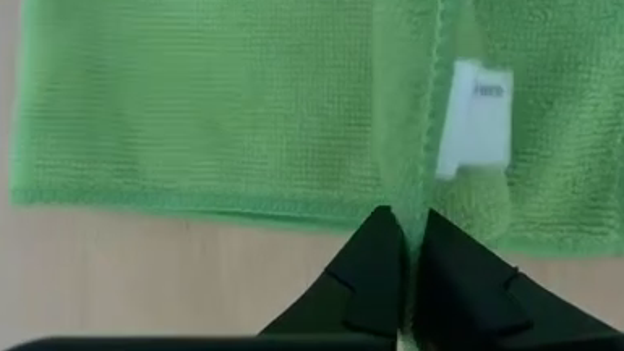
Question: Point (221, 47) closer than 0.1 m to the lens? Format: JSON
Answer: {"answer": false}

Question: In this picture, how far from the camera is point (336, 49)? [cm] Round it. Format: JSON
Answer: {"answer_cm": 15}

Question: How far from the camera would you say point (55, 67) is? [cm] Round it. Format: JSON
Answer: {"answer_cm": 16}

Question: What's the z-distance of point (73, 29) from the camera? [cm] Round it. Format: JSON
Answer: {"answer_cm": 16}

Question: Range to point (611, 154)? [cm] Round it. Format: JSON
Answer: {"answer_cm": 13}

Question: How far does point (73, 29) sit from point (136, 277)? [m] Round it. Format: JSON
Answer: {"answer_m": 0.08}

